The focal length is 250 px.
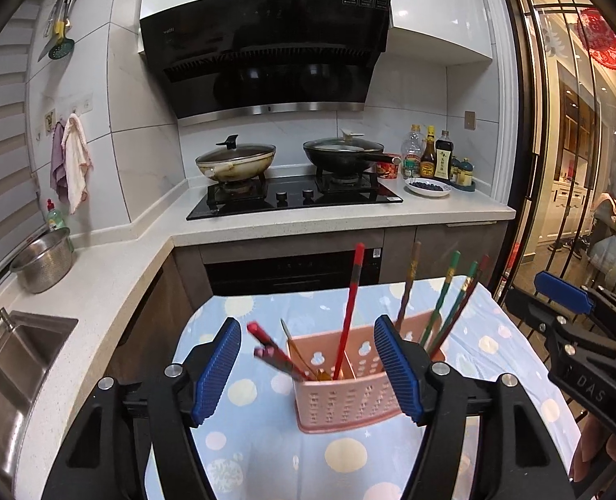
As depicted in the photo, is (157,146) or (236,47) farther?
(157,146)

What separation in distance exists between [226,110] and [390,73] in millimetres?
845

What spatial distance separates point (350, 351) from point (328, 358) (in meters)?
0.03

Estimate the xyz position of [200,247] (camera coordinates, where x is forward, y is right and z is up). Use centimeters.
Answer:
(74.0, -33.7, 0.7)

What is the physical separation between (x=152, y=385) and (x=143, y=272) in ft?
1.90

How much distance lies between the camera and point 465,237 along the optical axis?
0.85m

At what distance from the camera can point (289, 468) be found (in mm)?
228

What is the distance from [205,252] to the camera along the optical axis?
750 millimetres

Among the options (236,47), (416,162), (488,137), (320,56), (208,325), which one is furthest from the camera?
(416,162)

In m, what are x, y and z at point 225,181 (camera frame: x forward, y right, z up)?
(0.879, -0.307, 0.256)

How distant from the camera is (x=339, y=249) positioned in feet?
2.64

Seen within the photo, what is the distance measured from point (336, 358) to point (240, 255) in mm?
573

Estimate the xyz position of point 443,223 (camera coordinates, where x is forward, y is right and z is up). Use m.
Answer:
(0.802, 0.481, 0.094)

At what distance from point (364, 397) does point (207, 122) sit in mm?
1258

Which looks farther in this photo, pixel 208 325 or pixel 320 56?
pixel 320 56

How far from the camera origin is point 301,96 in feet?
3.25

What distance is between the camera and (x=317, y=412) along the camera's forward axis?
0.24m

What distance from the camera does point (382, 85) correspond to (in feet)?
3.47

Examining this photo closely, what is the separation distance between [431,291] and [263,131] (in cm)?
102.6

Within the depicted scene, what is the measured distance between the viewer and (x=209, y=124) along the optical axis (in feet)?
3.47

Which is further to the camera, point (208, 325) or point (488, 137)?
point (488, 137)

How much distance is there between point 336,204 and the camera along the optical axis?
2.758ft

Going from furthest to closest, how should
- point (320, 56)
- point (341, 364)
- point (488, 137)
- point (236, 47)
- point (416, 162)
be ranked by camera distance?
1. point (416, 162)
2. point (488, 137)
3. point (320, 56)
4. point (236, 47)
5. point (341, 364)
